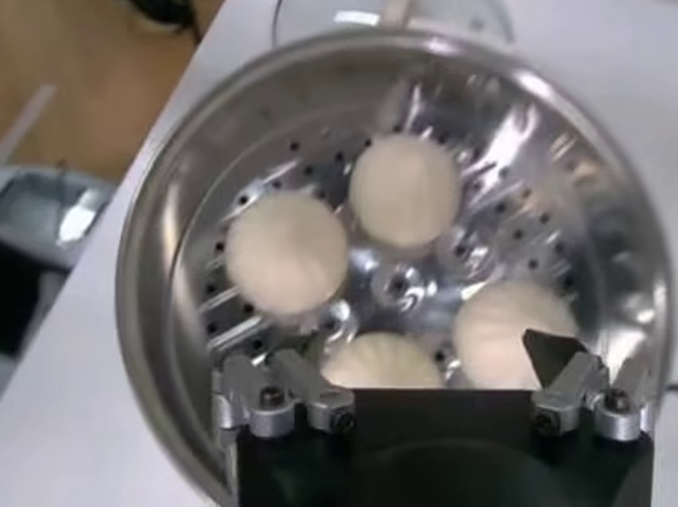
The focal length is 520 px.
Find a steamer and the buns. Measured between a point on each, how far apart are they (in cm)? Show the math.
Steamer: pixel (159, 240), depth ≈ 29.7 cm
Buns: pixel (405, 186), depth ≈ 32.4 cm
Difference in the image plane ≈ 14.4 cm
Depth difference = 32.4 - 29.7 = 2.7 cm
Distance = sqrt(difference in the image plane^2 + depth difference^2) = sqrt(14.4^2 + 2.7^2) = 14.7 cm
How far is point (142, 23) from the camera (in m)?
1.509
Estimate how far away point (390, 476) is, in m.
0.128
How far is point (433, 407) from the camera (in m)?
0.155
